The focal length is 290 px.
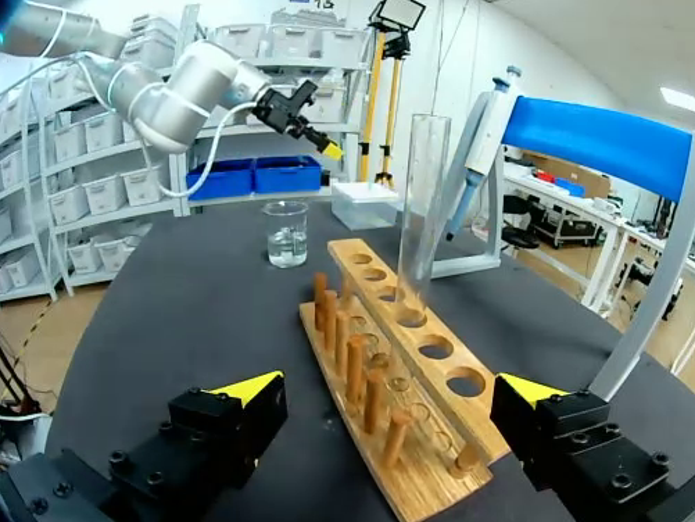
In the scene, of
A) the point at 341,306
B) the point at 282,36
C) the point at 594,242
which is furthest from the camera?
the point at 594,242

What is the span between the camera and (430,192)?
0.489 ft

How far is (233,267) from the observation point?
41.9 centimetres

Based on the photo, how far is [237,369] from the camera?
245mm

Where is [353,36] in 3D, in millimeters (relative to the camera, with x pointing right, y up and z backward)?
(-27, 1396, -1438)

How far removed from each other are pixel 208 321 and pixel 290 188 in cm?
153.0

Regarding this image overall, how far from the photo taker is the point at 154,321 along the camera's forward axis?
29.5cm

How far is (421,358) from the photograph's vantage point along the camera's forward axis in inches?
6.00

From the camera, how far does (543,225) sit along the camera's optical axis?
2.77 metres

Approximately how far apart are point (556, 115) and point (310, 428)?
1.211 feet

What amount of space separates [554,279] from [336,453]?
2.54 metres

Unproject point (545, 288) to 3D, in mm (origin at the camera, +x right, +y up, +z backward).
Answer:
(310, -41, -384)

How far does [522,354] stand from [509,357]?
0.02 metres

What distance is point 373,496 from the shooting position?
145 mm

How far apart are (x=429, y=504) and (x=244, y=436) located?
13.5 cm

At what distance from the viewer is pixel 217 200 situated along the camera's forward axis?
5.402ft

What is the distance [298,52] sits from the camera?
143.8 centimetres

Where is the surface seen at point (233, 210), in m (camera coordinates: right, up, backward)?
(-0.282, 0.124, -0.676)

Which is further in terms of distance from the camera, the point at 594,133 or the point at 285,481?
the point at 594,133

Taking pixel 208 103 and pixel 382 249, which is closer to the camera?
pixel 208 103

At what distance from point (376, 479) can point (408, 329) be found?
0.10 metres

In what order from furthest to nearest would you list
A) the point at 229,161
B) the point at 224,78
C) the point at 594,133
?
the point at 229,161 > the point at 224,78 > the point at 594,133
